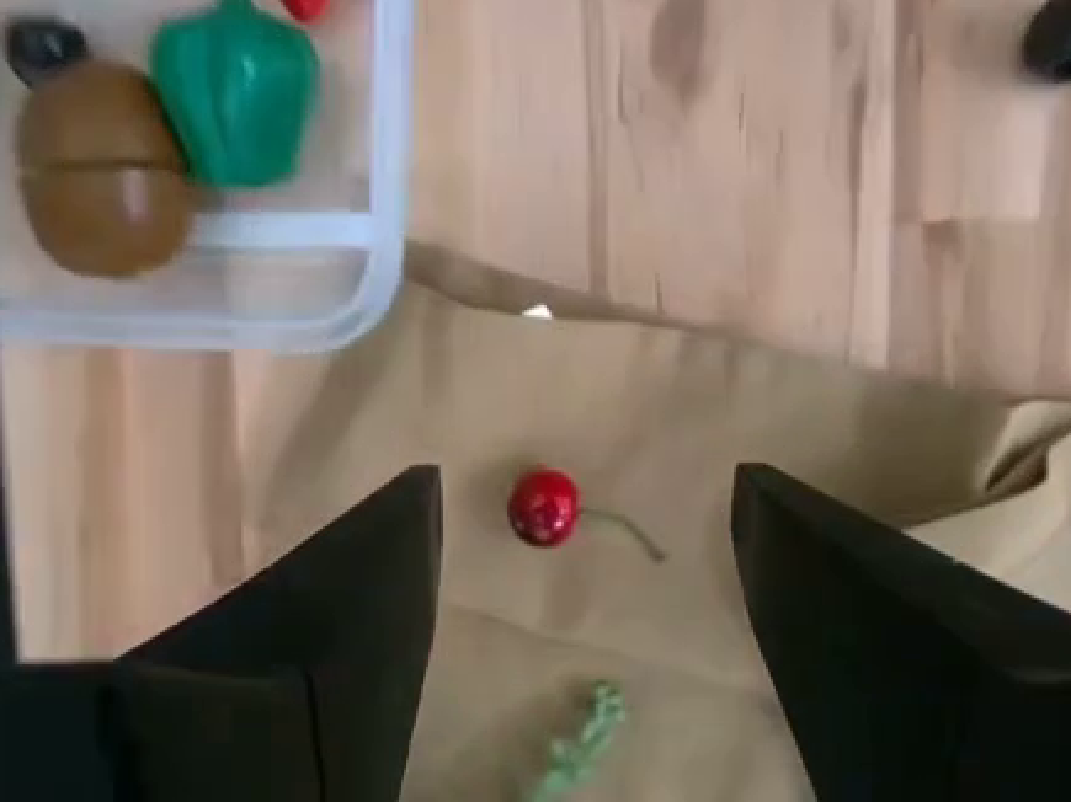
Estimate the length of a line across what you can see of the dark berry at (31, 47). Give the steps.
Physical size ≈ 2.4 cm
Edges: (7, 60), (73, 27)
Size in the image = √((73 - 7)² + (60 - 27)²) = 74 px
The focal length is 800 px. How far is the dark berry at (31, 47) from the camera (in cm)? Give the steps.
Depth = focal length × physical size / size in the image = 800 × 2.4 / 74 = 25.9 cm
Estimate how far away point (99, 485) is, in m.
0.294
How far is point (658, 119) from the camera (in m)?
0.257
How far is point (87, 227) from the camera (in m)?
0.242
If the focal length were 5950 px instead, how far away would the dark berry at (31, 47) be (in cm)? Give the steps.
Depth = focal length × physical size / size in the image = 5950 × 2.4 / 74 = 193.0 cm
